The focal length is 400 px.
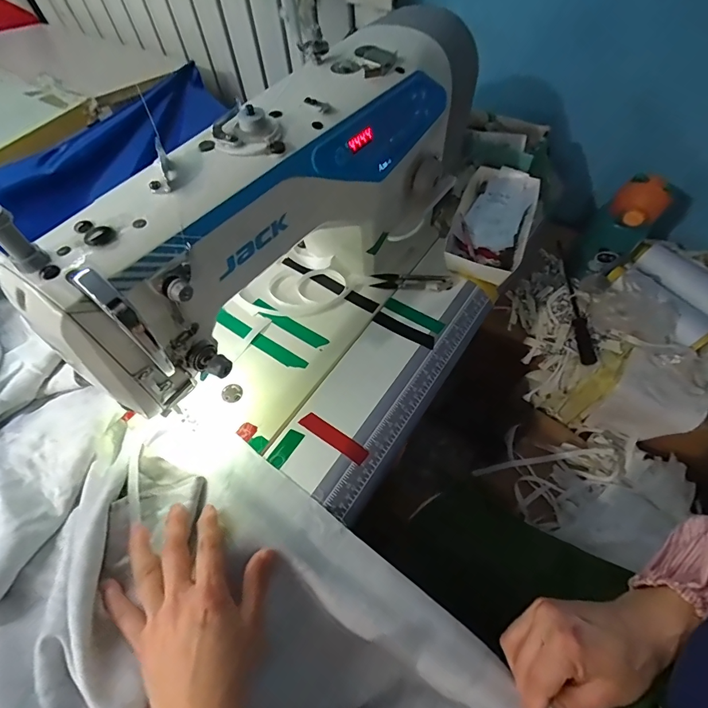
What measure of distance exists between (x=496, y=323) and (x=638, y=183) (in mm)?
285

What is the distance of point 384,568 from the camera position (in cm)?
35.8

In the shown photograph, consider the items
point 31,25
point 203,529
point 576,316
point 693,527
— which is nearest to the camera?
point 203,529

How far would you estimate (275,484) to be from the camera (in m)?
0.382

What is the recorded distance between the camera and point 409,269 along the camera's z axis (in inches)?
21.18

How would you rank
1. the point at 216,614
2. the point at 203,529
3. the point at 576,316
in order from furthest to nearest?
the point at 576,316 > the point at 203,529 > the point at 216,614

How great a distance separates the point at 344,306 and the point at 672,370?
0.556 metres

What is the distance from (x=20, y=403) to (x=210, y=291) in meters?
0.285

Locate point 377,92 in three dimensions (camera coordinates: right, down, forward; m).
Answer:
(0.020, -0.226, 0.344)

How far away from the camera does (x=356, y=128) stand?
13.33 inches

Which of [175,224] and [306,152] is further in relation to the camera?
[306,152]

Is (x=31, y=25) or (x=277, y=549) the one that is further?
(x=31, y=25)

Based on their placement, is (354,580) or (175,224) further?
(354,580)

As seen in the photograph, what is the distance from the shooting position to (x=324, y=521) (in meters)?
0.367

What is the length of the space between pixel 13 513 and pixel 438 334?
45.0 cm

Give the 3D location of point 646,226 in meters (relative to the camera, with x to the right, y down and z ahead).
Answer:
(0.455, -0.198, 0.618)

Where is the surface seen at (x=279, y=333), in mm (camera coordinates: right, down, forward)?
(-90, -25, 480)

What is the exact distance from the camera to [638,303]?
653 mm

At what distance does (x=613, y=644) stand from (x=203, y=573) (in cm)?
31.0

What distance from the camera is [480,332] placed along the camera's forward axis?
2.311ft

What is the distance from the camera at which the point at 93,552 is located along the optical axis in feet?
1.049

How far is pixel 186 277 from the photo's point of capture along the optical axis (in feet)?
0.867

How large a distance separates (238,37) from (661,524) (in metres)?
1.239
